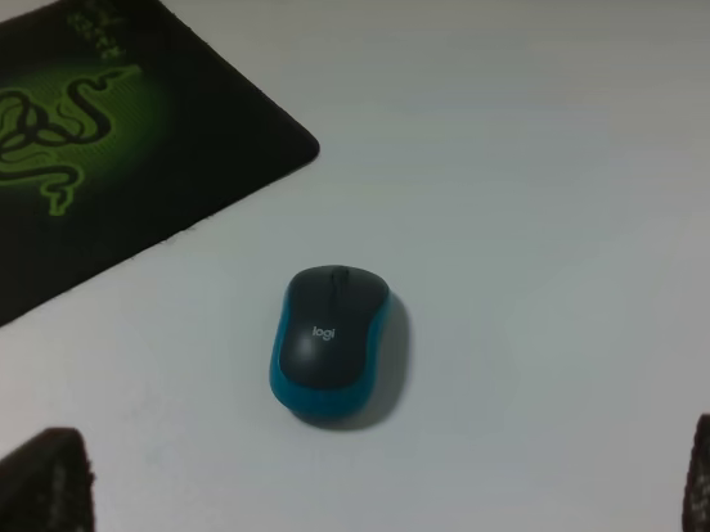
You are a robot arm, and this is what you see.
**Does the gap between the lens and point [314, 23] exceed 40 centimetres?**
yes

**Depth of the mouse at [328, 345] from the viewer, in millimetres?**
Its depth is about 386 millimetres.

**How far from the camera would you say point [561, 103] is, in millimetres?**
It's about 567 millimetres away.

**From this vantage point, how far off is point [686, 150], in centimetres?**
Looks like 53.4 centimetres.

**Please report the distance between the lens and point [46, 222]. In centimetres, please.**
The depth is 49.3 centimetres.

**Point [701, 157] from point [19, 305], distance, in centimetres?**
roughly 44.1 centimetres

